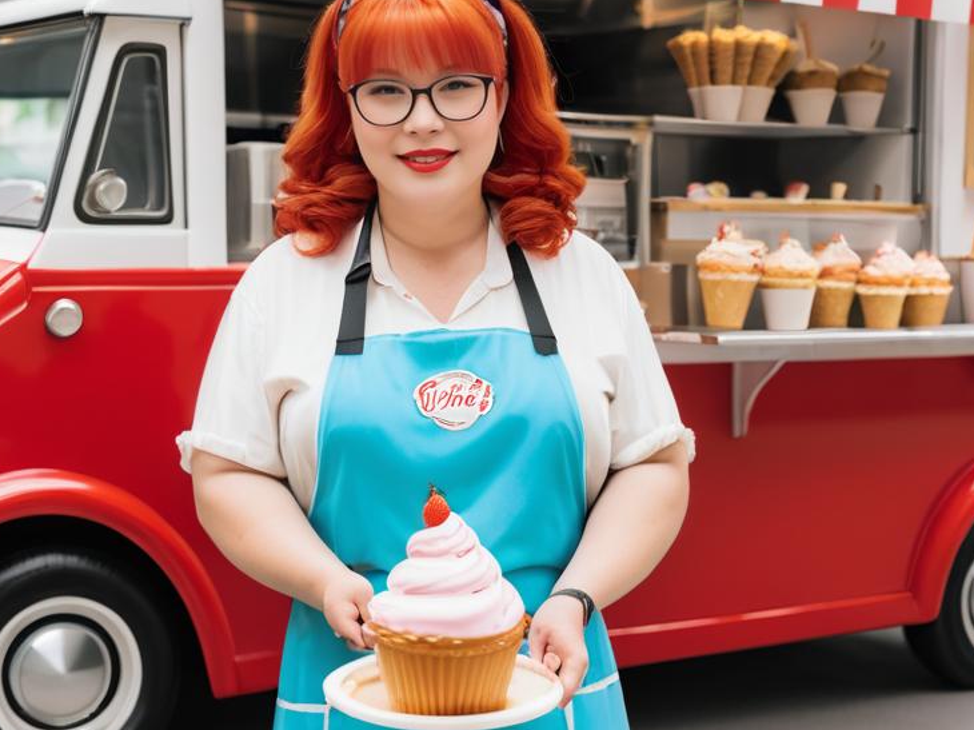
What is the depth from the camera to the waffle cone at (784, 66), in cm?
625.4
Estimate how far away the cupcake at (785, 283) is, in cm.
574.6
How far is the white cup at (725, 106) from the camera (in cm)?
610.9
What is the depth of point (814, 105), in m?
6.359
